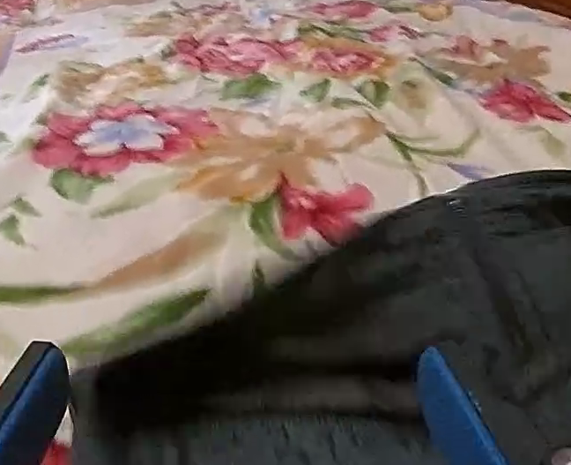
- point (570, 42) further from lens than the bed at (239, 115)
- yep
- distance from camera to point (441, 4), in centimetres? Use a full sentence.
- The distance from the camera to point (441, 4) is 110.6 cm.
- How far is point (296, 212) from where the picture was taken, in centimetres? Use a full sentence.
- Point (296, 212) sits 45.6 cm from the camera.
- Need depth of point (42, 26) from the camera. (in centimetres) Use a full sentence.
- From the lens, point (42, 26) is about 101.6 cm away.
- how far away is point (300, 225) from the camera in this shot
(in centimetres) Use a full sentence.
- In this image, the depth of point (300, 225) is roughly 43.9 cm.
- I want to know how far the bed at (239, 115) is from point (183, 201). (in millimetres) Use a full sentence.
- The direct distance between the bed at (239, 115) and point (183, 201) works out to 197 mm.
